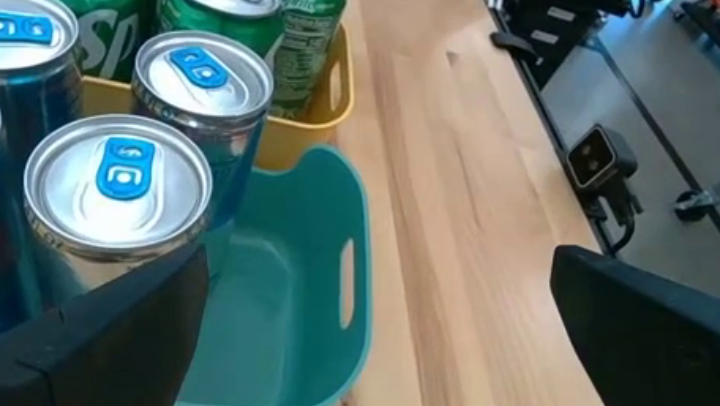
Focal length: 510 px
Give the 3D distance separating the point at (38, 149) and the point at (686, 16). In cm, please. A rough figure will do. 488 cm
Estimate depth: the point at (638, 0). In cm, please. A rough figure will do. 88 cm
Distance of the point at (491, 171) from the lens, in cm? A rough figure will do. 45 cm
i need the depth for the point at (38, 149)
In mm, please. 148 mm
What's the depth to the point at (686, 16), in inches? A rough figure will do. 157 in
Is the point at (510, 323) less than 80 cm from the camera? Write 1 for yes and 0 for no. 1
